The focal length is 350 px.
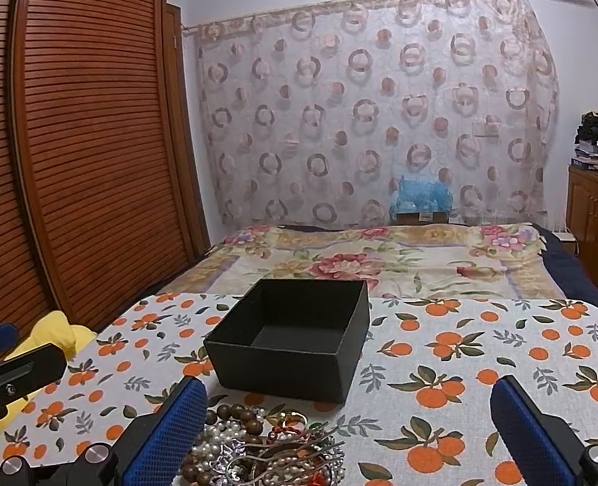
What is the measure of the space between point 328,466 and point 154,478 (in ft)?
0.57

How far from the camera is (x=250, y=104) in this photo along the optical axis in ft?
7.17

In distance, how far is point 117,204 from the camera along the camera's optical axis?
110.2 centimetres

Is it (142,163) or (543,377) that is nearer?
(543,377)

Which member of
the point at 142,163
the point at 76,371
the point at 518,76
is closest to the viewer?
the point at 76,371

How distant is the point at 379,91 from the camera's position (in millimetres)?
1949

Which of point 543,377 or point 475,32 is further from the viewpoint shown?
point 475,32

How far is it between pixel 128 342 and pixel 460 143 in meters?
2.04

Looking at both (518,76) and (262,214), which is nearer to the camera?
(518,76)

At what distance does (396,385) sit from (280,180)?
210.2 centimetres

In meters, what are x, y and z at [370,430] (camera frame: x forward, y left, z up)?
(0.241, -0.053, -0.146)

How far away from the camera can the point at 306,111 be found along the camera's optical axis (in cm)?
210.9

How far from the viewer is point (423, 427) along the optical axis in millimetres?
231

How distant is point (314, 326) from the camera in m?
0.39

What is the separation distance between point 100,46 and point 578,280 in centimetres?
179.6

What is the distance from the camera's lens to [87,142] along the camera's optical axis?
37.42 inches

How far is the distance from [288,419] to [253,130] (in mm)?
2188

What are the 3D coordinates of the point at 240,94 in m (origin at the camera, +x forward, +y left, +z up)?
(2.182, 0.413, 0.995)

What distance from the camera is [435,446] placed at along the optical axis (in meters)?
0.21

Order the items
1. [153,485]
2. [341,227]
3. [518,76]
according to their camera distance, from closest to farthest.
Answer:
[153,485] → [518,76] → [341,227]

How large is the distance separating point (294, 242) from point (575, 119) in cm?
187.0

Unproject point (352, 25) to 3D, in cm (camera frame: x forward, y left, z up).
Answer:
(184.8, -27.7, 135.4)

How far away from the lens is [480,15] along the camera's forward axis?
1.57 meters
